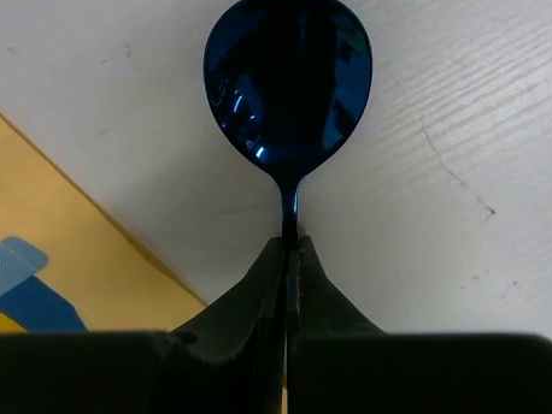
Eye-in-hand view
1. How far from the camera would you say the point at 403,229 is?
14.9 cm.
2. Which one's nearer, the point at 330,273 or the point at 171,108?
The point at 171,108.
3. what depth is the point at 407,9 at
11.5 cm.
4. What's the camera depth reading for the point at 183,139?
13.3 cm.
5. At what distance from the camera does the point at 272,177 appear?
13.0 cm.
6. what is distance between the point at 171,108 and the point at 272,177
3.3 cm.
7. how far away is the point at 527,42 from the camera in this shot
12.0 cm.
